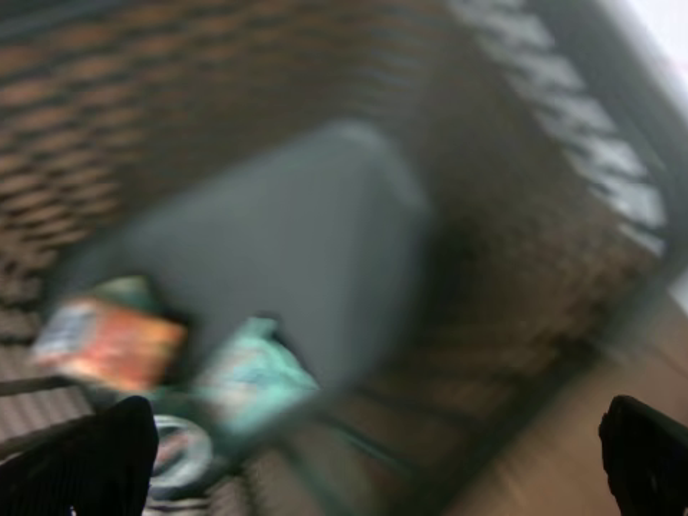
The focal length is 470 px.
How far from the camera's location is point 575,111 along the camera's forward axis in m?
0.309

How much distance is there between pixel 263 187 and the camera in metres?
0.455

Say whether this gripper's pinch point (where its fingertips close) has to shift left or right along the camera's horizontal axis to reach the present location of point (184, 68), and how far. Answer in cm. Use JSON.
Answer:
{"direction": "left", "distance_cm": 10.3}

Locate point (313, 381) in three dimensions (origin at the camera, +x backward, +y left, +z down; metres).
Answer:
(-0.411, 0.027, 0.109)

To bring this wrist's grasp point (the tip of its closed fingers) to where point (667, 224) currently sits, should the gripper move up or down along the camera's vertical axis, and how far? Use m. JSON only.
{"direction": "up", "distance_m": 0.055}

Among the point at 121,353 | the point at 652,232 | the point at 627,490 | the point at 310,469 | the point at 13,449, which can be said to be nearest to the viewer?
the point at 627,490

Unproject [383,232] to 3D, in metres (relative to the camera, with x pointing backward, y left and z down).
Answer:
(-0.467, -0.040, -0.025)

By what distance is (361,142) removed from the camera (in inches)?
19.22

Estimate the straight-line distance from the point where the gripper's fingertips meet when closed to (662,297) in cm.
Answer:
22.7

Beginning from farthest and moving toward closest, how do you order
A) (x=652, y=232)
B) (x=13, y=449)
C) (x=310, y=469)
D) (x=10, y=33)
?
(x=310, y=469) → (x=652, y=232) → (x=13, y=449) → (x=10, y=33)

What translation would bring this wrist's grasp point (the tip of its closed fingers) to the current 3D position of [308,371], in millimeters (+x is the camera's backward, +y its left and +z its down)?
(-318, 36, 67)

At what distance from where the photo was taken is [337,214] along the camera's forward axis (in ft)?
1.519

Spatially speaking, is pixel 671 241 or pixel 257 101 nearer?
pixel 671 241

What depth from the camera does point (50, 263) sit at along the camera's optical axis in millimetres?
374

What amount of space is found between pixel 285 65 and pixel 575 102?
20.8 centimetres

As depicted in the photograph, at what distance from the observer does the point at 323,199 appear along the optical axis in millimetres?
464

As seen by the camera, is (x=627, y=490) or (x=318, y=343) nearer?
(x=627, y=490)

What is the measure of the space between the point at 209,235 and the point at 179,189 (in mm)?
50

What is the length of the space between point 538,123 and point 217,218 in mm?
287

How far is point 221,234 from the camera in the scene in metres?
0.435

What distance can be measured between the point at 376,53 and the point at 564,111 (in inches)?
6.66

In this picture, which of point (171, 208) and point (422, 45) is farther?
point (171, 208)

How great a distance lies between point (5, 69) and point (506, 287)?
0.390 m

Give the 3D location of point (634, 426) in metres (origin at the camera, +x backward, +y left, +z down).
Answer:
(-0.077, -0.050, 0.029)

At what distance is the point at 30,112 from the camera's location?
0.838 feet

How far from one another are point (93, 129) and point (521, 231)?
333 mm

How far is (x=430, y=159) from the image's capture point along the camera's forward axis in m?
0.465
